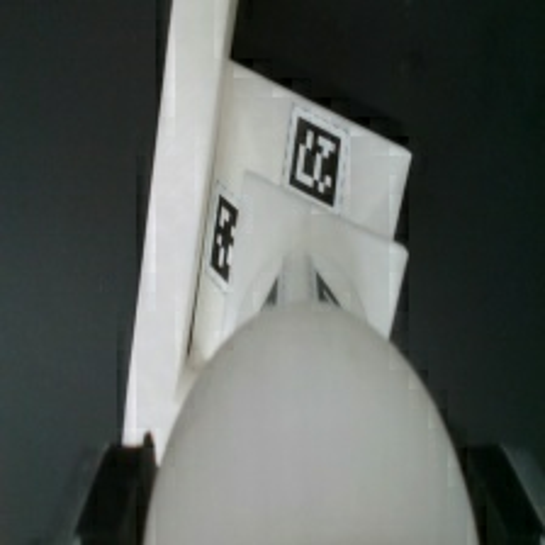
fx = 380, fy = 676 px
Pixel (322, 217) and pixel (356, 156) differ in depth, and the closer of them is pixel (322, 217).
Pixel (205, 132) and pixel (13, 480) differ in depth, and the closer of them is pixel (205, 132).
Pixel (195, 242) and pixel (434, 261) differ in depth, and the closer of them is pixel (195, 242).
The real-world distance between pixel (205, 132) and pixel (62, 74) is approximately 3.0 inches.
